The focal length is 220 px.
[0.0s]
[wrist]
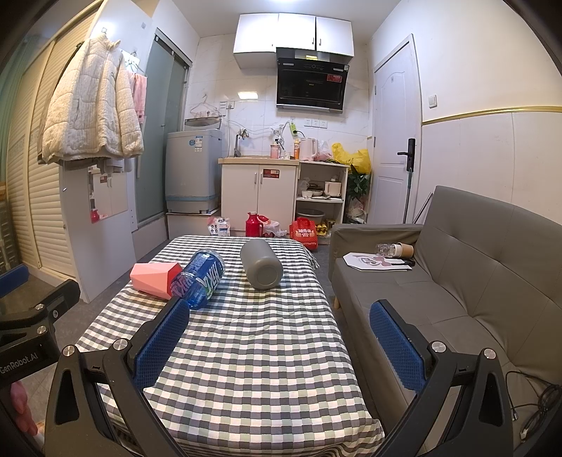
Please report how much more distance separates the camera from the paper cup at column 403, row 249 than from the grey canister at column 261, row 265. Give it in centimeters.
68 cm
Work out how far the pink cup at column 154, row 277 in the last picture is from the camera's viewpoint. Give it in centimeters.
32 cm
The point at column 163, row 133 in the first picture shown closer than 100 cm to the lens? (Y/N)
N
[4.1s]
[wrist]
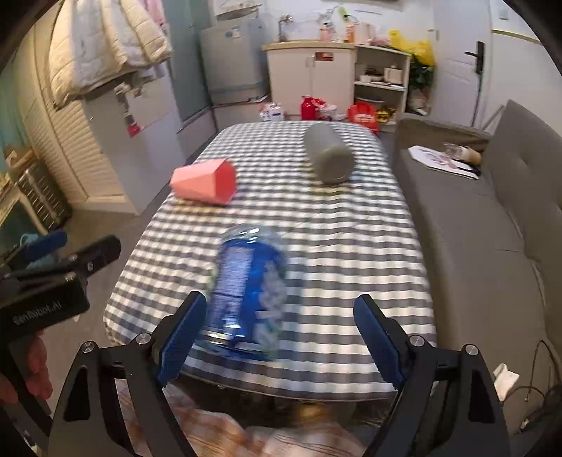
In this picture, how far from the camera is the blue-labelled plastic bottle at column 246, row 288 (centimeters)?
16 cm
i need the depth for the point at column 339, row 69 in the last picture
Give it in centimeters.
135 cm
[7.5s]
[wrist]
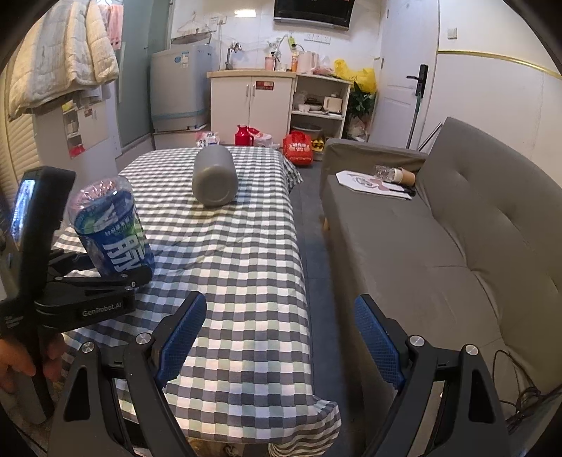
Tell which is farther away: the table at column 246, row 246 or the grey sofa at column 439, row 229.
the grey sofa
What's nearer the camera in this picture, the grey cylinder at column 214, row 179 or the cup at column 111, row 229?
the cup
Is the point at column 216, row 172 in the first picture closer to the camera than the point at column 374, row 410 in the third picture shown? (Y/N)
N
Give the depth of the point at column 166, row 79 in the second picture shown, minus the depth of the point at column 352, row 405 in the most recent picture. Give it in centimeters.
62 cm
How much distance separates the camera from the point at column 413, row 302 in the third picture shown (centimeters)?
45 cm
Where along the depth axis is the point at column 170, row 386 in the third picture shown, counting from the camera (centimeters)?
13 cm
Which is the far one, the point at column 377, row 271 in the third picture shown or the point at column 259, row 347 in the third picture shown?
the point at column 377, row 271 in the third picture shown
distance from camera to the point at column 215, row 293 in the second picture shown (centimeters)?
15 cm
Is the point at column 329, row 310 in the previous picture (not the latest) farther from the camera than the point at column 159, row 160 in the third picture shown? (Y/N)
N
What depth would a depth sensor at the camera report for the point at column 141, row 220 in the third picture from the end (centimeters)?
162 cm
